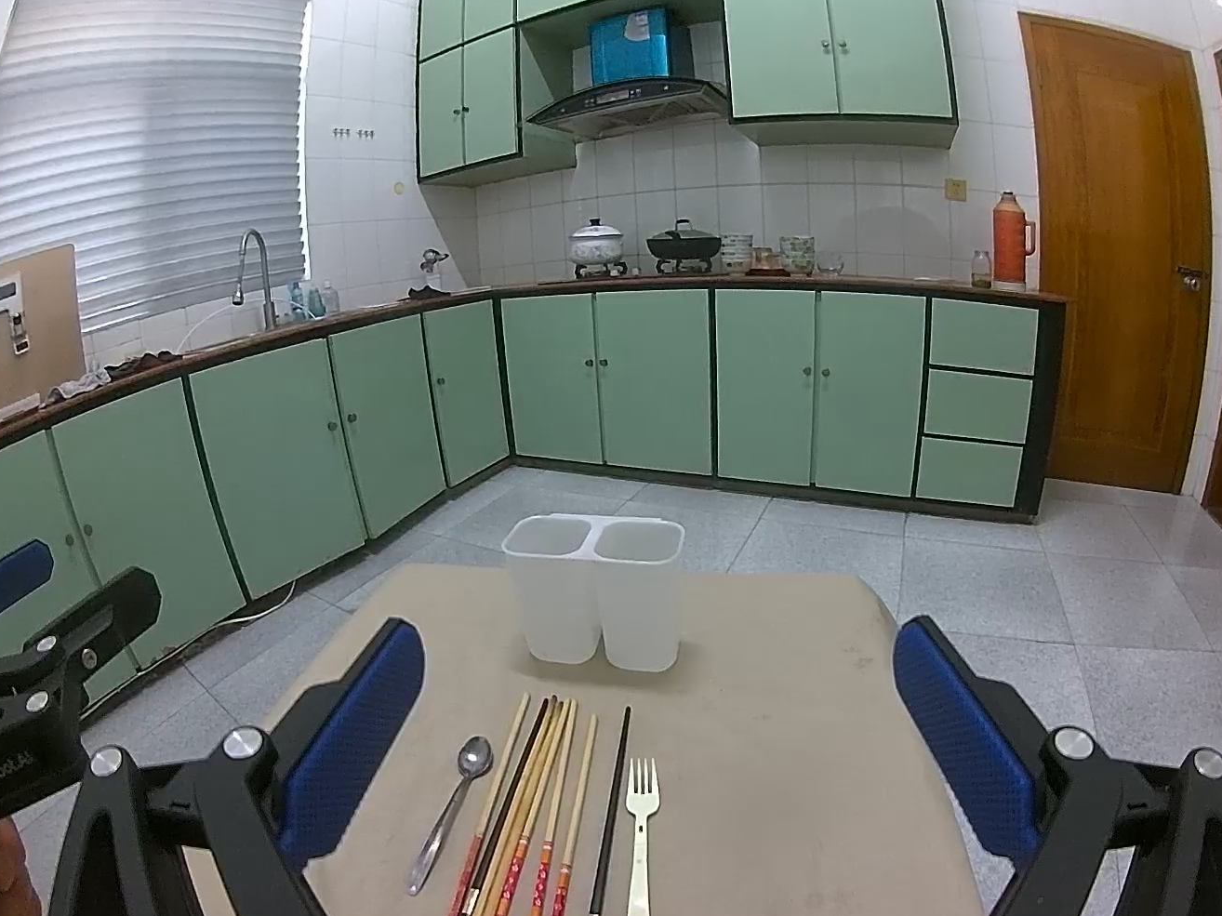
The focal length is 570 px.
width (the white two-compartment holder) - 14.1 cm.
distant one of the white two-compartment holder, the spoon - The white two-compartment holder.
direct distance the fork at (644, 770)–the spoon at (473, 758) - 13.4 cm.
